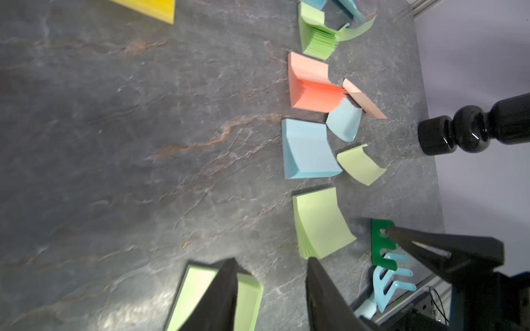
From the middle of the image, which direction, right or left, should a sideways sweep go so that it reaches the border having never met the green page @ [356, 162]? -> left
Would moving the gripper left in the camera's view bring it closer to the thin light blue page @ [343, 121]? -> no
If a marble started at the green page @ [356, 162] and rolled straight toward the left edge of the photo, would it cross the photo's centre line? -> yes
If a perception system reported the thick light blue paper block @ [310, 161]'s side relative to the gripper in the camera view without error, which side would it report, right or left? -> right
